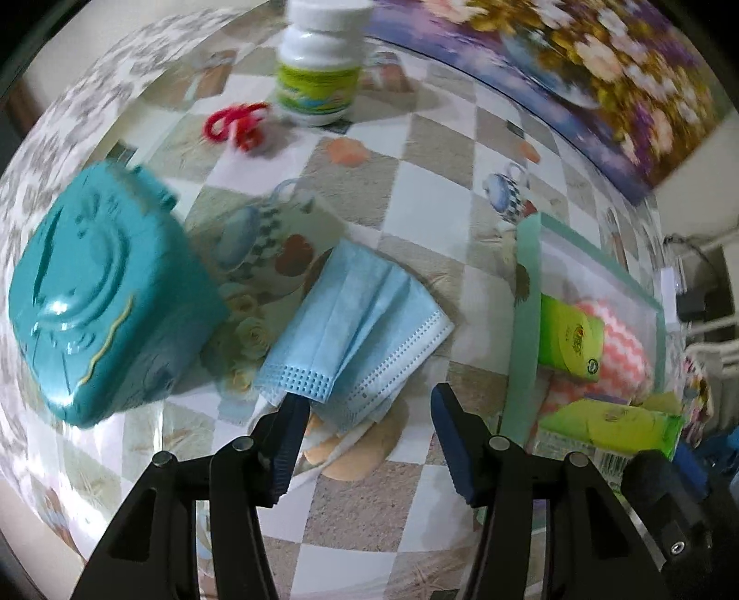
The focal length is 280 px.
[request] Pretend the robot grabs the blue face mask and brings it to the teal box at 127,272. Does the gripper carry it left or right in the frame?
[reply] Left.
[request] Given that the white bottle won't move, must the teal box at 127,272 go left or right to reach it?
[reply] Right.
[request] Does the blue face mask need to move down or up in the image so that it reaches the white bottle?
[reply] Up.
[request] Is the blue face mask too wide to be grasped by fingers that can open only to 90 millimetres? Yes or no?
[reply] No.
